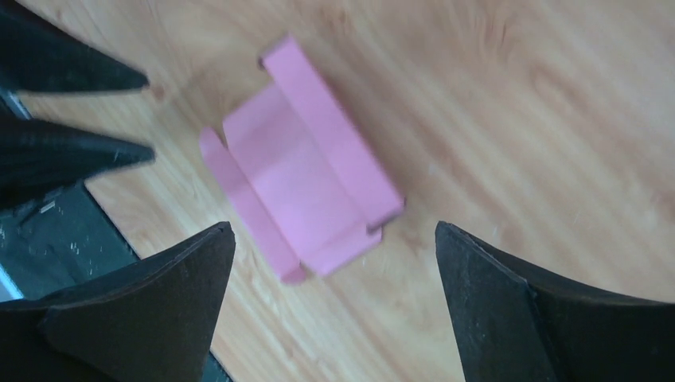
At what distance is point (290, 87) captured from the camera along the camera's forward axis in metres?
0.203

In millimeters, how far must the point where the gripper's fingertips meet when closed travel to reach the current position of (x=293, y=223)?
147

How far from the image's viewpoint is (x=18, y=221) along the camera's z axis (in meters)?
0.329

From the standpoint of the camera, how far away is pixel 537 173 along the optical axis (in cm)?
26.1

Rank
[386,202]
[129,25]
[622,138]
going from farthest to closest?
[129,25] → [622,138] → [386,202]

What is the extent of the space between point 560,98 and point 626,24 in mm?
67

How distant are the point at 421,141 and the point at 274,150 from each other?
0.404 ft

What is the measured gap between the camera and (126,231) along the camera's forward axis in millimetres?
318

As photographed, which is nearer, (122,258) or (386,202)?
(386,202)

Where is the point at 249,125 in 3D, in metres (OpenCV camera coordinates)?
(-0.073, -0.055, 0.296)

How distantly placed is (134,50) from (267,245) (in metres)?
0.217

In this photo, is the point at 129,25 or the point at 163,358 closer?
the point at 163,358

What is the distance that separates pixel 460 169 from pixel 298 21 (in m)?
0.182

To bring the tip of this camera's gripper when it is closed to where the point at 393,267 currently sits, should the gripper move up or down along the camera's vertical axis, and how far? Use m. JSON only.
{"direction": "down", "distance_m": 0.047}

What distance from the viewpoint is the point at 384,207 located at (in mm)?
197

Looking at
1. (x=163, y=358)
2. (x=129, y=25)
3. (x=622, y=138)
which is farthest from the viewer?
(x=129, y=25)

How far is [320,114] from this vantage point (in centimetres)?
20.1

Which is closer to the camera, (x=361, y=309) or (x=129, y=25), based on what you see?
(x=361, y=309)

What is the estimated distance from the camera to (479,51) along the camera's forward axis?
26.5 cm

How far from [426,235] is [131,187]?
269mm

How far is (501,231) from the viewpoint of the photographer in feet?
0.874

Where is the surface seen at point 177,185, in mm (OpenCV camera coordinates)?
(-142, -4, 309)

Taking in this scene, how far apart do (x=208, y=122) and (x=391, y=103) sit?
0.524 ft

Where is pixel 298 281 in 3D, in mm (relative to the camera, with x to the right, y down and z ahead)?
(-30, 79, 293)

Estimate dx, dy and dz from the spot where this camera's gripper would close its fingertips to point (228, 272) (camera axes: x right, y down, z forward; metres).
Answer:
(-0.038, 0.017, -0.007)

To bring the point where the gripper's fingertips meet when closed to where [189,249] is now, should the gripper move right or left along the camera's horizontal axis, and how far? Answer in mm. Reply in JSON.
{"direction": "left", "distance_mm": 40}

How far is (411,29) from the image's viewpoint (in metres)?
0.273
